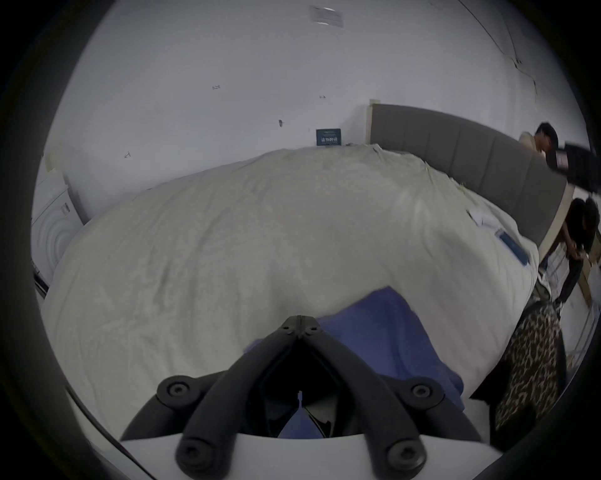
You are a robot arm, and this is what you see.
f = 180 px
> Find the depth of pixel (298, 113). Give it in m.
0.891 metres
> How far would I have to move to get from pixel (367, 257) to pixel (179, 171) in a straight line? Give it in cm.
111.5 centimetres
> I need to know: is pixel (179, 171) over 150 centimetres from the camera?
no
